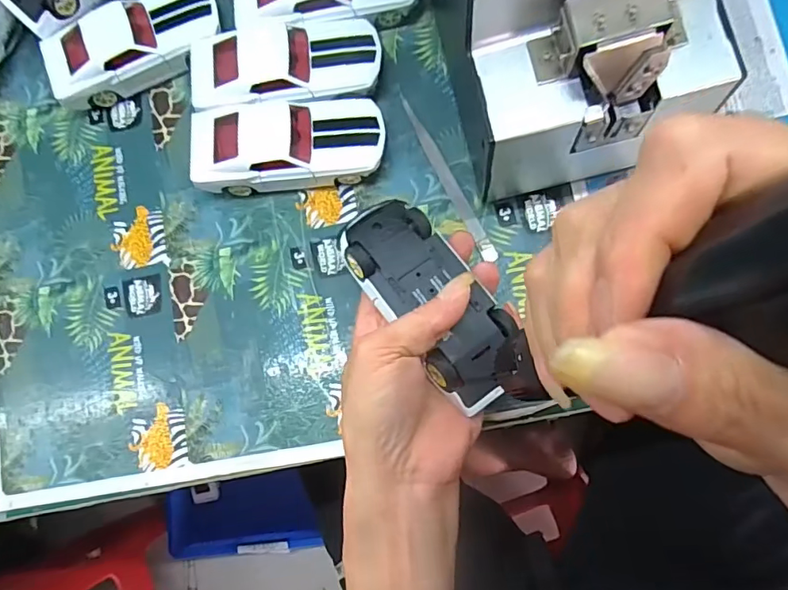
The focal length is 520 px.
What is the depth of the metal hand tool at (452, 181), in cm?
34.5
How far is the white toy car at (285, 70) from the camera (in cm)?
35.1
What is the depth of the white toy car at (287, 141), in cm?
34.4
